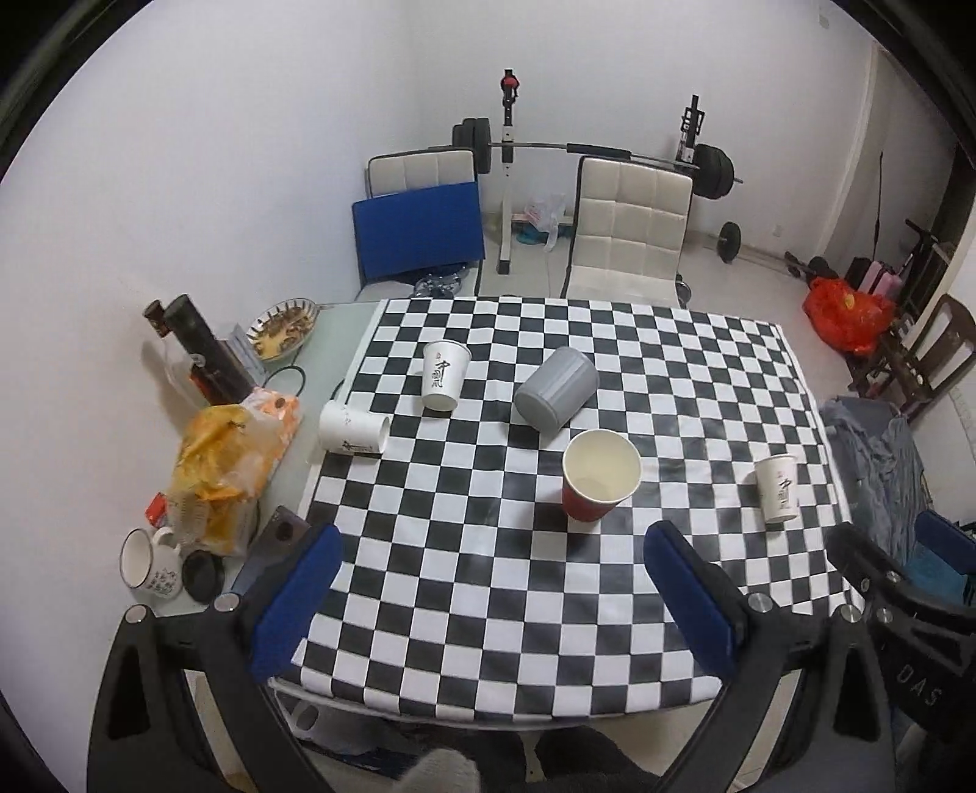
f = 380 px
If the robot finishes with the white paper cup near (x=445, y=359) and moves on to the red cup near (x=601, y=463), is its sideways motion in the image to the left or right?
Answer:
Right.
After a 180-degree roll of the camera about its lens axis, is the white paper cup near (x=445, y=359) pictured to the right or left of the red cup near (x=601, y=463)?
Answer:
Right.
